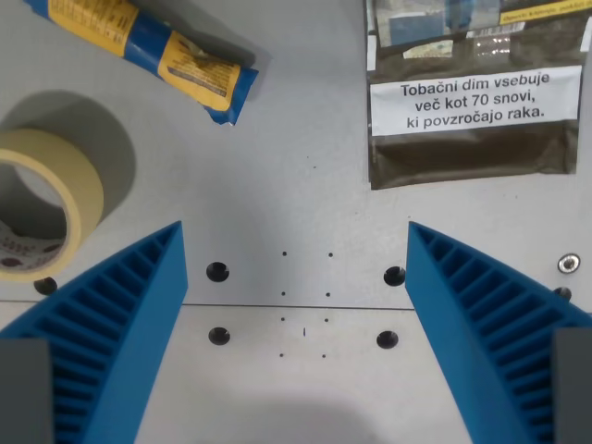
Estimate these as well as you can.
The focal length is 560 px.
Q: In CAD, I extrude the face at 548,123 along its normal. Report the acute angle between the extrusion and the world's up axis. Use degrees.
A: 6°
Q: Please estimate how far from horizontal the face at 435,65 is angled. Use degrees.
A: 18°
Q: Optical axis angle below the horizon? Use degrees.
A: 66°
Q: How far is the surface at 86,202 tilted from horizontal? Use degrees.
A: 89°
